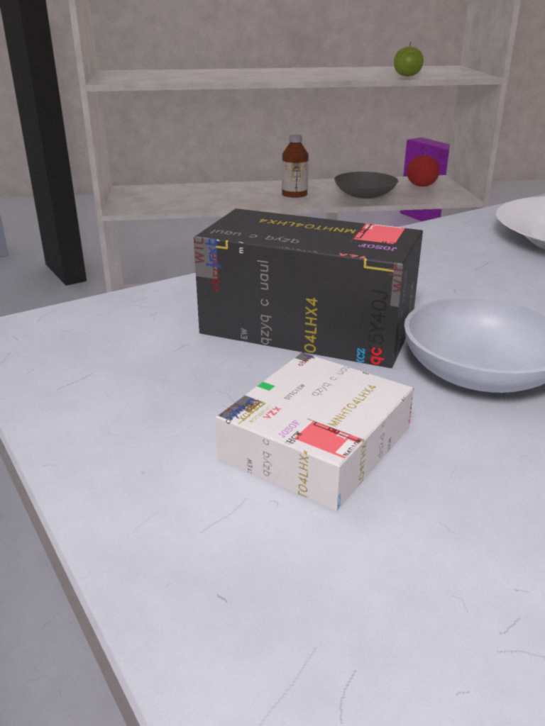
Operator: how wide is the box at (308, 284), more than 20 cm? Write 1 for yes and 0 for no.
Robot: 0
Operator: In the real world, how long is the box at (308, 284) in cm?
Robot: around 15.0 cm
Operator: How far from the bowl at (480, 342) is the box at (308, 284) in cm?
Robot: Best guess: 12.6 cm.
